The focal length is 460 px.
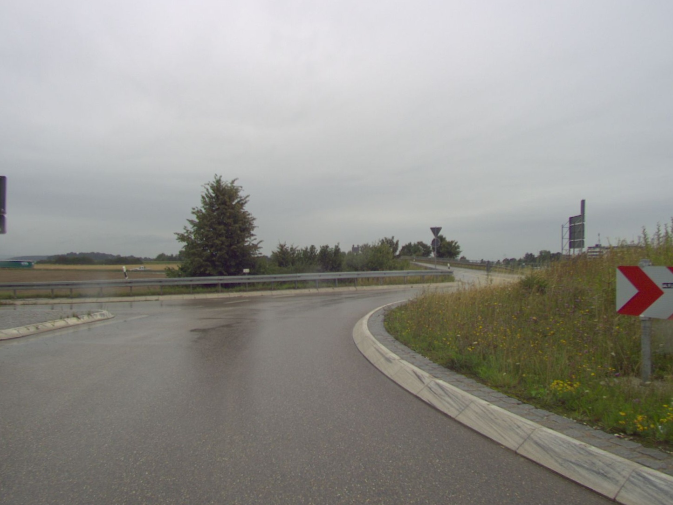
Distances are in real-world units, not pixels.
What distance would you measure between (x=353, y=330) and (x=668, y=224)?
20.1 feet

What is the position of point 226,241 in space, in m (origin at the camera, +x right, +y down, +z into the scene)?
(-6.04, -0.60, 25.29)

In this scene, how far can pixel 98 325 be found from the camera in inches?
449

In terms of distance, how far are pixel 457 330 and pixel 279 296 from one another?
49.2 ft

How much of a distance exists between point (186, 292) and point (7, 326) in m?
11.4

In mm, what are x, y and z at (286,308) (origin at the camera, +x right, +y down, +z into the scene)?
(-1655, 1817, 15280)

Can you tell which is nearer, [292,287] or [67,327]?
[67,327]

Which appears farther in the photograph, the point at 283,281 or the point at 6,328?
the point at 283,281

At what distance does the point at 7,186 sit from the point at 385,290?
1866 cm

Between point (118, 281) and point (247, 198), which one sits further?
point (247, 198)

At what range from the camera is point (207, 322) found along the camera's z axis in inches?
472

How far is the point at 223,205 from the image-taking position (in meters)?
25.9

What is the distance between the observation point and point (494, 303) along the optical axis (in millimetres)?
11378

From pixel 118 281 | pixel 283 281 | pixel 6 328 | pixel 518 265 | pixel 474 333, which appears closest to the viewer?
pixel 474 333

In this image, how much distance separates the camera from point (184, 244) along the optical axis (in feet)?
86.6

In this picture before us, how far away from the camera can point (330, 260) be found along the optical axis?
29.6 m

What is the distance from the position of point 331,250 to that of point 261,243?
17.7ft

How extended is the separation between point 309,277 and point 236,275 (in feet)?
17.6

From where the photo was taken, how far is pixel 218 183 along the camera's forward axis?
2591 centimetres

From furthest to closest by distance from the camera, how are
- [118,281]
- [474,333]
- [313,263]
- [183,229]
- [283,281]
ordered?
[313,263] > [183,229] > [283,281] > [118,281] > [474,333]

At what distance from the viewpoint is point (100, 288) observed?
19918 millimetres

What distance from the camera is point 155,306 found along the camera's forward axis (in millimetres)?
20227

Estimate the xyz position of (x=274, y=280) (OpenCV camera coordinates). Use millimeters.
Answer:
(-3006, 1313, 22445)
